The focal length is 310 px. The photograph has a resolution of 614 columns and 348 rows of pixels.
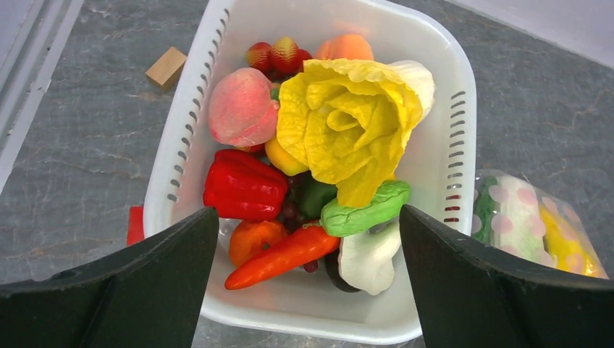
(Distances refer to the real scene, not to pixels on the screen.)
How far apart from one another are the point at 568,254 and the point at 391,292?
247mm

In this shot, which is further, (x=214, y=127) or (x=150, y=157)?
(x=150, y=157)

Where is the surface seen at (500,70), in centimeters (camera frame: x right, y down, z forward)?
(34.6, -19.1, 56.9)

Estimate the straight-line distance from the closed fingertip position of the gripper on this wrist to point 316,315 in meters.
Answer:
0.156

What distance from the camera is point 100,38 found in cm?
39.2

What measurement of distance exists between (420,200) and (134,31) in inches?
16.57

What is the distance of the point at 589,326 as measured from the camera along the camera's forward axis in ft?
0.169

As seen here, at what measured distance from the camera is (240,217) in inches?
13.29

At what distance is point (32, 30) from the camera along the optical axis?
0.380 m

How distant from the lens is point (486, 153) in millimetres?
520

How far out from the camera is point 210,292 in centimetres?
23.9

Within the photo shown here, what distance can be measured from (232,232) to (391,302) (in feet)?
0.603

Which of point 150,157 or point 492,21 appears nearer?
point 150,157

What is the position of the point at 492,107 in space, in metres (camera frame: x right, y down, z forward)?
(0.318, -0.118, 0.546)

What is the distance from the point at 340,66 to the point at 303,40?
0.570 ft

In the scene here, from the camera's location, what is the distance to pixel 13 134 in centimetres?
34.6

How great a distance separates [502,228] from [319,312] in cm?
26.0

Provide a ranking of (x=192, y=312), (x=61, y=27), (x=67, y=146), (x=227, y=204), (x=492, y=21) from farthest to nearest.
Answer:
(x=492, y=21) > (x=61, y=27) > (x=67, y=146) > (x=227, y=204) > (x=192, y=312)

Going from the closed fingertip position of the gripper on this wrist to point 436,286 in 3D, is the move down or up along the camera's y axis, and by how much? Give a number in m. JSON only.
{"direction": "down", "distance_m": 0.019}

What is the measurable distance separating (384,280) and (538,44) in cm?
59.0

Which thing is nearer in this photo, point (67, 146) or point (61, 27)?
point (67, 146)

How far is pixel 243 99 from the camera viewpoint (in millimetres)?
267

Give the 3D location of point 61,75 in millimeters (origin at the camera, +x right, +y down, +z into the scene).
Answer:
(-300, -119, 372)

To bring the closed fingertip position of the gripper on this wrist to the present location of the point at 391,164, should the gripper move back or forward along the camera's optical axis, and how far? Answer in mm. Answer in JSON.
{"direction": "forward", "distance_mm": 115}

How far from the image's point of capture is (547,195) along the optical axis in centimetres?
45.8

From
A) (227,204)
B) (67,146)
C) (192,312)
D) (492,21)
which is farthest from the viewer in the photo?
(492,21)

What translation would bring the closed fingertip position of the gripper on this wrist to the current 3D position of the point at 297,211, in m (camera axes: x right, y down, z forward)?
(-0.015, 0.023, 0.209)
